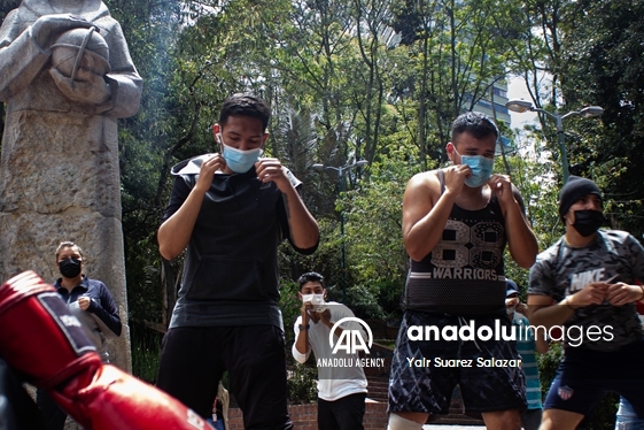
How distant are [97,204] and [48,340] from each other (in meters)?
5.97

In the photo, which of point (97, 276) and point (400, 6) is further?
point (400, 6)

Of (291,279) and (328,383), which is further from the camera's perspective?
(291,279)

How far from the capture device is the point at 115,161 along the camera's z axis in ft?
27.3

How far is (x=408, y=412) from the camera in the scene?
4296 millimetres

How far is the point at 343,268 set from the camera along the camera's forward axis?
31.8 meters

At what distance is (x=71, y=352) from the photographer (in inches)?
90.0

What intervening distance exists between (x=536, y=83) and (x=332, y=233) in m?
10.0

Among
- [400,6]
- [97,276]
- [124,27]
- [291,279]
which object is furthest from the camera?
[400,6]

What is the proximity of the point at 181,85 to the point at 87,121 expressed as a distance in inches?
515

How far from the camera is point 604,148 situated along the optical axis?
3046 cm

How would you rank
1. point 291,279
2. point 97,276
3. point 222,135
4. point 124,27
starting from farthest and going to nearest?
point 291,279
point 124,27
point 97,276
point 222,135

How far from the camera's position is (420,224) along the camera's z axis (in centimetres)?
441

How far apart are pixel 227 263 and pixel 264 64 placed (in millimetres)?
20659

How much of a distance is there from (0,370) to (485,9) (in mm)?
35145

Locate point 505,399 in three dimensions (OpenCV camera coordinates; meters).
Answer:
(0.77, 0.77, 4.19)

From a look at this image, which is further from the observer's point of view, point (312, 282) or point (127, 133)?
point (127, 133)

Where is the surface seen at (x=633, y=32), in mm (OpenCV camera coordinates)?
(8906, -5220, 29157)

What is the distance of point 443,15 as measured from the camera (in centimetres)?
4015

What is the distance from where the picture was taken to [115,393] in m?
2.25

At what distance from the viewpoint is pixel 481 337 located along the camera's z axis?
4260 mm

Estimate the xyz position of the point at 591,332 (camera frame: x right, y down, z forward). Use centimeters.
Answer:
(126, 55, 473)

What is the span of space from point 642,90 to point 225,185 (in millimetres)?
27478
